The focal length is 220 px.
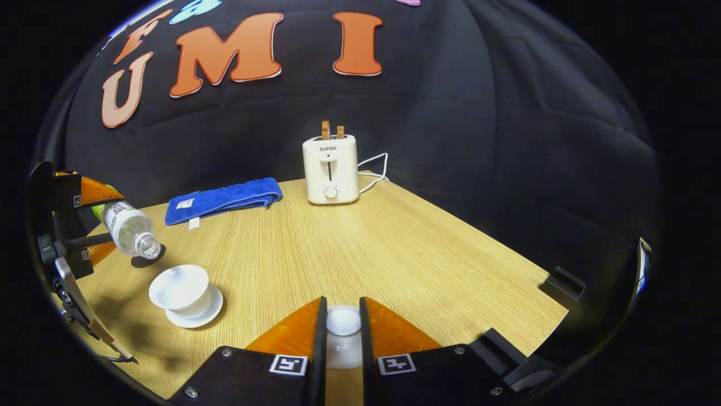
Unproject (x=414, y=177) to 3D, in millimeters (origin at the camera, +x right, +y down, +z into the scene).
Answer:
(215, -114, 828)

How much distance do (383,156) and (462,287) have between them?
650 mm

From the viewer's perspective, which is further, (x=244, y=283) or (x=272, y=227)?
(x=272, y=227)

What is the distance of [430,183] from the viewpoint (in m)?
0.821

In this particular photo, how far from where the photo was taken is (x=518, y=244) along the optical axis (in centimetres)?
68.6

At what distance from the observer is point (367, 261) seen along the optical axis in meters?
0.310

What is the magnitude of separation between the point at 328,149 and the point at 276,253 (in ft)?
0.951

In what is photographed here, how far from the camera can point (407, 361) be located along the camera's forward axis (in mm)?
64

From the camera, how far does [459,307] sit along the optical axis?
205mm

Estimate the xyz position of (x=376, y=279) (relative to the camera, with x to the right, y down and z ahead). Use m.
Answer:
(0.023, 0.115, 0.270)

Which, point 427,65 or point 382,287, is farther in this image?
point 427,65

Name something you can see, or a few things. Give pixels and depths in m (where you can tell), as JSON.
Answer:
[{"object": "table", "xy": [391, 255], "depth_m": 0.325}, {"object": "white teacup lid", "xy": [344, 335], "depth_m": 0.106}, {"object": "cream toaster", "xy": [329, 169], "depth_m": 0.497}, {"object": "blue folded towel", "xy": [222, 197], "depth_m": 0.521}, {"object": "bottle", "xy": [125, 229]}]

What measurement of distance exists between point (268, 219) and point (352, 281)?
0.973 feet

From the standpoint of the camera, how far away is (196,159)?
539 millimetres

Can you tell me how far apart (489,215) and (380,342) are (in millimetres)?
880

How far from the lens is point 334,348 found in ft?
0.319

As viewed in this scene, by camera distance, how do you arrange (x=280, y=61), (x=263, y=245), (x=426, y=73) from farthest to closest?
(x=426, y=73)
(x=280, y=61)
(x=263, y=245)

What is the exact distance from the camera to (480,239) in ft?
1.156
